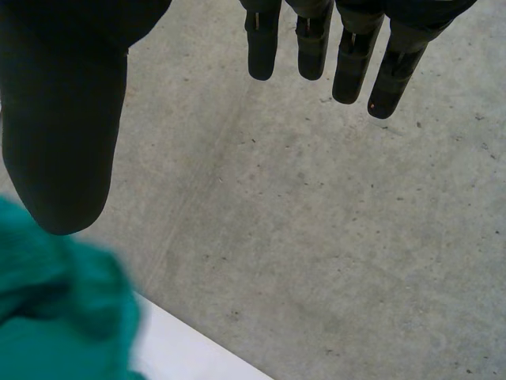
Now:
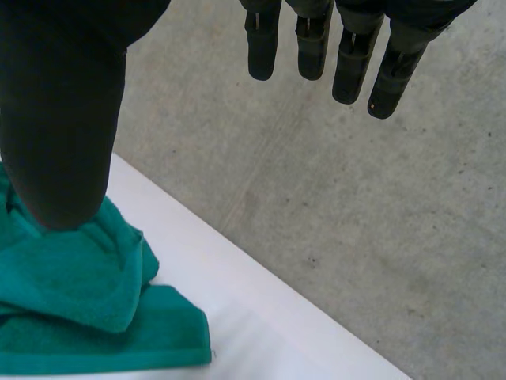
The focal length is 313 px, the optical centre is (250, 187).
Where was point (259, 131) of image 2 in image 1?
[176, 190]
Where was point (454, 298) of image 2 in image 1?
[362, 333]
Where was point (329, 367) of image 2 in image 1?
out of view
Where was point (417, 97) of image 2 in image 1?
[313, 156]
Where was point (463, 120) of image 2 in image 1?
[351, 175]
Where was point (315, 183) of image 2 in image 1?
[232, 237]
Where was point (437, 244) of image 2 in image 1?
[343, 285]
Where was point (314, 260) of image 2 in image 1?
[237, 313]
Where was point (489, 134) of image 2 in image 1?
[372, 186]
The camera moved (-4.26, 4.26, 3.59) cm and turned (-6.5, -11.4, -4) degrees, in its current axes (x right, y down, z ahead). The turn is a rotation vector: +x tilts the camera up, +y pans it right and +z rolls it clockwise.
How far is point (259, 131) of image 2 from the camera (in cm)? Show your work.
Match in image 1: (176, 190)
Lens distortion: small
Corrected for the turn = (176, 190) rotated by (6.5, 11.4, 4) degrees = (241, 152)
Disparity in y = 152 - 131 = 21 px
Pixels from centre = 152 - 187 = -35 px
Depth = (focal length * move down - pixels from centre * move ahead) / disparity = (313 * 4.26 - (-35) * 3.59) / 21 = (1333.38 - (-125.65)) / 21 = 1459.03 / 21 = 69.5 cm
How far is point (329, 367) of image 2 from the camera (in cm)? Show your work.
Match in image 1: out of view, so can't triangulate
Estimated depth: about 48.7 cm
